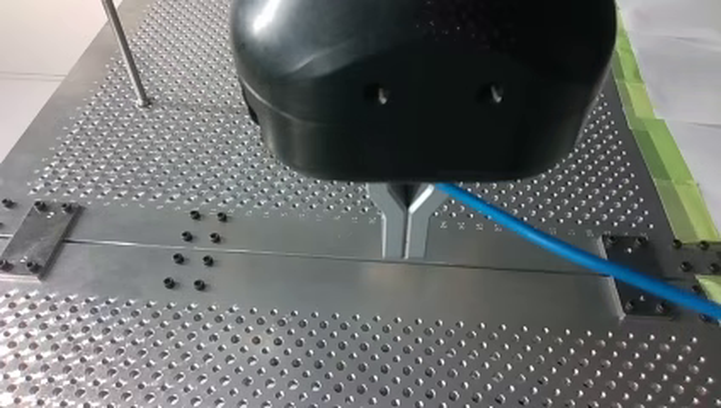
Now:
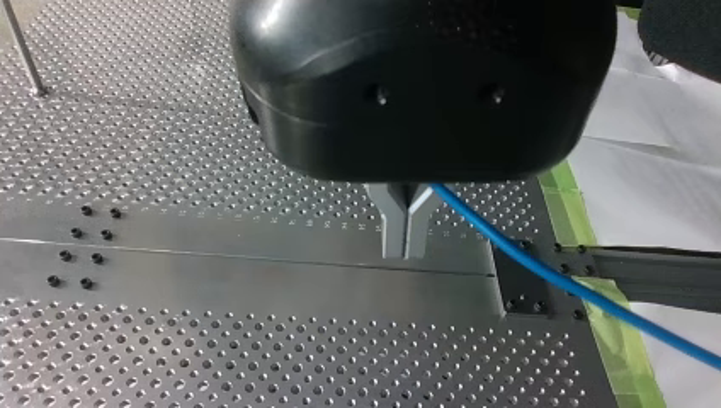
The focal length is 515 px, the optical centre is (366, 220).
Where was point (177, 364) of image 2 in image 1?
[289, 364]
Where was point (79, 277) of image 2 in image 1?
[192, 279]
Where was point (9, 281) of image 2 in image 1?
[129, 283]
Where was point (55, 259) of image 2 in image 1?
[169, 262]
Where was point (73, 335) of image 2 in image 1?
[190, 335]
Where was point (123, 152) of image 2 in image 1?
[224, 157]
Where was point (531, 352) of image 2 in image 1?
[655, 357]
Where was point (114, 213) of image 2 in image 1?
[221, 216]
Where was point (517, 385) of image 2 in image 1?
[642, 392]
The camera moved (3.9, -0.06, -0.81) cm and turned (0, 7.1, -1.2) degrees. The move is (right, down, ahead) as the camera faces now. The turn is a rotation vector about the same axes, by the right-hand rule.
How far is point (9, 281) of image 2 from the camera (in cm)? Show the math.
Same point in image 1: (129, 283)
Lens distortion: small
With the camera's turn undone = (129, 283) rotated by (0, -7.1, 1.2) degrees = (45, 281)
Shift in x = 45 - 9 = 36 px
Pixels from centre = 45 - 366 = -321 px
Depth = (focal length * move right - pixels from centre * move ahead) / shift = (515 * 3.9 - (-321) * (-0.81)) / 36 = (2008.5 - 260.01) / 36 = 1748.49 / 36 = 48.6 cm
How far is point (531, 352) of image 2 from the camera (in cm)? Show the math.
Same point in image 1: (655, 357)
Lens distortion: small
With the camera's turn undone = (655, 357) rotated by (0, -7.1, 1.2) degrees = (573, 354)
Shift in x = 573 - 531 = 42 px
Pixels from centre = 573 - 366 = 207 px
Depth = (focal length * move right - pixels from centre * move ahead) / shift = (515 * 3.9 - 207 * (-0.81)) / 42 = (2008.5 - (-167.67)) / 42 = 2176.17 / 42 = 51.8 cm
